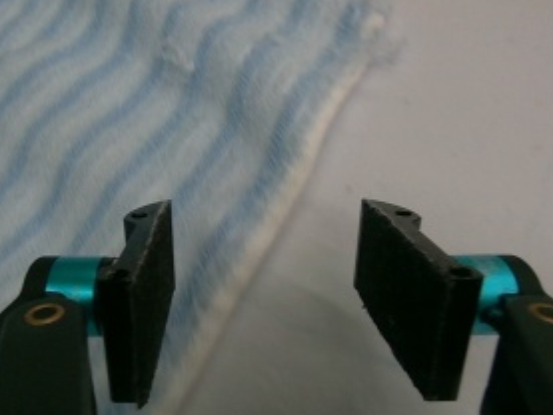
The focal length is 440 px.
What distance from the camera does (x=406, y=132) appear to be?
142 millimetres

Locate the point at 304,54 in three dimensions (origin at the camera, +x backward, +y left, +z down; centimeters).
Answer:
(-15.9, -0.9, -5.5)

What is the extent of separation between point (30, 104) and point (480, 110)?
15.3 cm

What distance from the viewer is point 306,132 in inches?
5.59

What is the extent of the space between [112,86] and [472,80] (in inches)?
4.84

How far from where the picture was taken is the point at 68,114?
5.80 inches

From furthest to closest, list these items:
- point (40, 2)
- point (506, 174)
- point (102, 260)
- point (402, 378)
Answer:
point (40, 2) > point (506, 174) > point (402, 378) > point (102, 260)

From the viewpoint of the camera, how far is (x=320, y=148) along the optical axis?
0.457 feet

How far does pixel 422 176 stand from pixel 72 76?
12.7cm

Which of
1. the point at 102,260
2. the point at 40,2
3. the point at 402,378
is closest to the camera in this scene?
the point at 102,260

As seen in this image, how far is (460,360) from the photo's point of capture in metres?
0.07

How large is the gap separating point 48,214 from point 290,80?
0.09 m

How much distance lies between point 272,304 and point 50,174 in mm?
84

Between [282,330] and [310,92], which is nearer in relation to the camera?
[282,330]

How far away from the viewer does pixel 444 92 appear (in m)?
0.15

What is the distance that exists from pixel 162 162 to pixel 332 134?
5.5cm

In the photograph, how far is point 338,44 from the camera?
0.528ft

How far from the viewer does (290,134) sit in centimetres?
14.2

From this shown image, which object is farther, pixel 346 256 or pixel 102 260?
pixel 346 256

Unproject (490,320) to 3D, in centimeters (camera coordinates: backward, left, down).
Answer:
(-7.6, -3.5, 1.9)

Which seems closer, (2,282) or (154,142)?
(2,282)

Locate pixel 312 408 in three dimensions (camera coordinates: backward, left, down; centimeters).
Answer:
(-10.3, -0.8, 4.8)

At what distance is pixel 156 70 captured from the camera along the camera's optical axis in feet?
0.51
